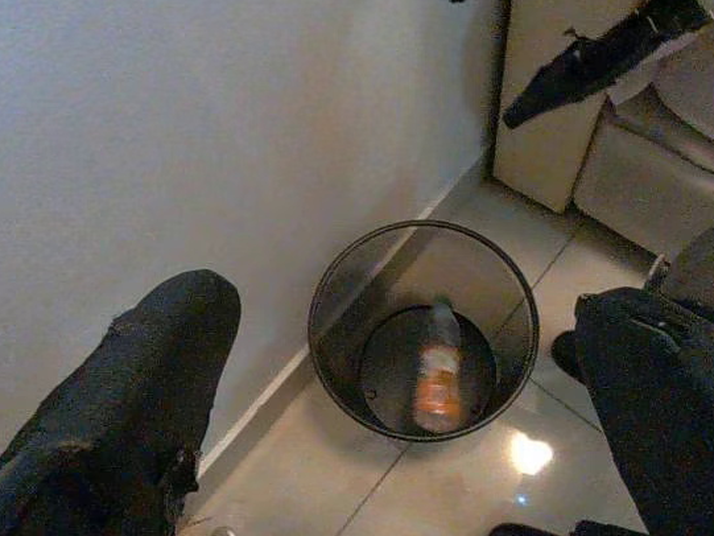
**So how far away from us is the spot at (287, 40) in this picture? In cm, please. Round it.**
39

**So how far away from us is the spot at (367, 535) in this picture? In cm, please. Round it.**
72

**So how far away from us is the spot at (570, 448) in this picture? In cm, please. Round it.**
74

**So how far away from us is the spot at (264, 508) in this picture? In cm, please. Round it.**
74

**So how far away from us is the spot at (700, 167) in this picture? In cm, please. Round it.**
64

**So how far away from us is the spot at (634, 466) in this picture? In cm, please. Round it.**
8

